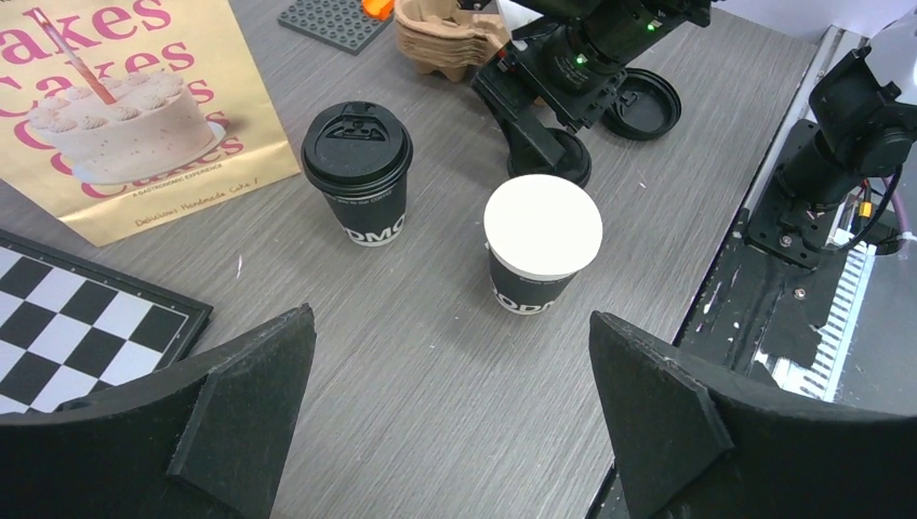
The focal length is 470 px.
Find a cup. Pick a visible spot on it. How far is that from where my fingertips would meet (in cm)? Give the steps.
Where the fingertips would meet: pixel (450, 318), depth ≈ 14.9 cm
Cup: pixel (543, 218), depth ≈ 34.8 cm
Ahead = object depth − fingertip depth = 34.8 − 14.9 = 19.9 cm
Right of the fingertips ≈ 6.6 cm
Down from the fingertips ≈ -5.0 cm
Straight-line distance = √(ahead² + right² + down²) = √(19.9² + 6.6² + (-5.0)²) = 21.6 cm
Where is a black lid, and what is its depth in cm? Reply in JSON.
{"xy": [641, 118], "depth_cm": 53.0}
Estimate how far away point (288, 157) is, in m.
0.475
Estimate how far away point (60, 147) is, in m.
0.354
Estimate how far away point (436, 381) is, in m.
0.399
